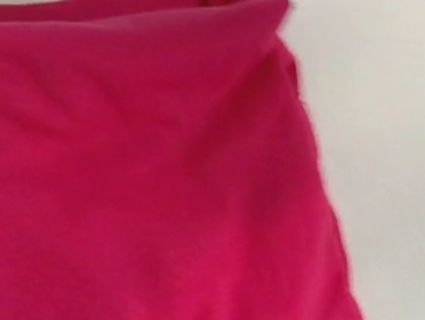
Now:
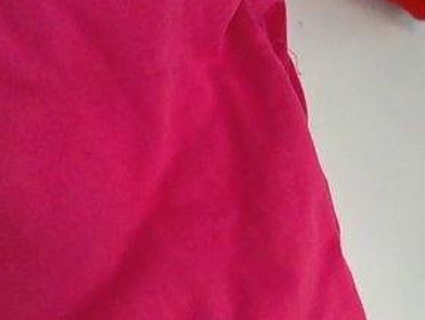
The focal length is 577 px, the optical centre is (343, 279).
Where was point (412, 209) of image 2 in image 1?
[378, 215]
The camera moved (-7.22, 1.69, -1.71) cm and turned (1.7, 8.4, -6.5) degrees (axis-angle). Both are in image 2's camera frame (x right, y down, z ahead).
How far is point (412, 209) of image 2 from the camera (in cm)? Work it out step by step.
Match in image 1: (378, 215)
Lens distortion: small
With the camera's turn undone = (378, 215) rotated by (-1.7, -8.4, 6.5) degrees = (299, 232)
Parallax in x = 299 - 412 = -113 px
Pixels from centre = 299 - 343 = -44 px
Depth = (focal length · move right - pixels from centre · move ahead) / parallax = (577 · (-7.22) - (-44) · (-1.71)) / (-113) = (-4165.94 - 75.24) / (-113) = -4241.18 / (-113) = 37.5 cm
